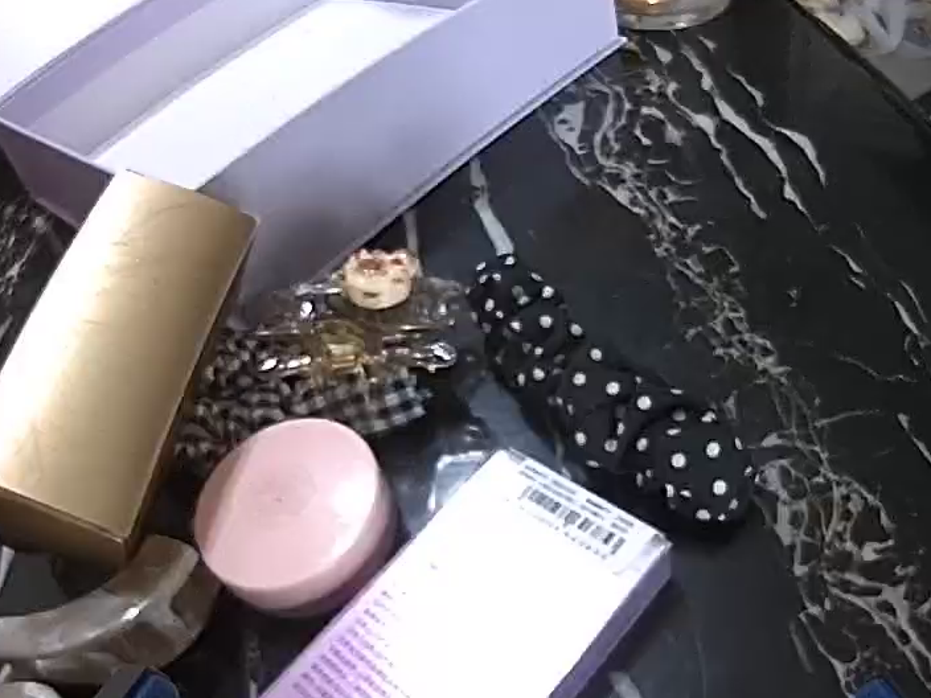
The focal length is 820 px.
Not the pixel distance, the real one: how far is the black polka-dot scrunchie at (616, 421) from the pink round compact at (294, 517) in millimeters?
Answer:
About 81 millimeters, straight-line.
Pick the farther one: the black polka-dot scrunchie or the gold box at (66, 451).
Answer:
The black polka-dot scrunchie sits farther back.
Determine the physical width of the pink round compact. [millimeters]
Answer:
Just about 49 millimeters.
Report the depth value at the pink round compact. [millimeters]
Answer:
189 millimeters or so.
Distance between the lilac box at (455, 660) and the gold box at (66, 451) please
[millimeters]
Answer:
Approximately 100 millimeters.
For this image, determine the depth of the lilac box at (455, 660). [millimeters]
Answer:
Looks like 167 millimeters.
